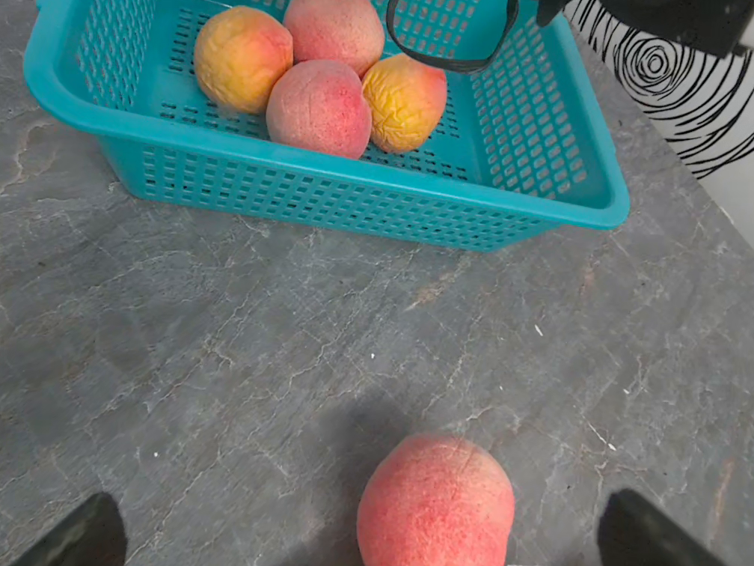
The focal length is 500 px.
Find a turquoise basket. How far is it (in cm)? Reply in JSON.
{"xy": [512, 172], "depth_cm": 41.6}
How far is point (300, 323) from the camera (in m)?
0.325
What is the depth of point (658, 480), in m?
0.366
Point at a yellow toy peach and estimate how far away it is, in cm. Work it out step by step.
Position in the image: (242, 41)
Edges: (215, 100), (265, 13)
Apparent size = √((265 - 215)² + (100 - 13)²) = 100 px
Real size ≈ 6.5 cm
Depth = focal length × real size / apparent size = 500 × 6.5 / 100 = 32.5 cm
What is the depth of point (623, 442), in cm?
37.1
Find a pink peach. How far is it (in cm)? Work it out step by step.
Position in the image: (437, 502)
Edges: (357, 512), (507, 541)
Apparent size = √((507 - 357)² + (541 - 512)²) = 153 px
Real size ≈ 7.1 cm
Depth = focal length × real size / apparent size = 500 × 7.1 / 153 = 23.2 cm
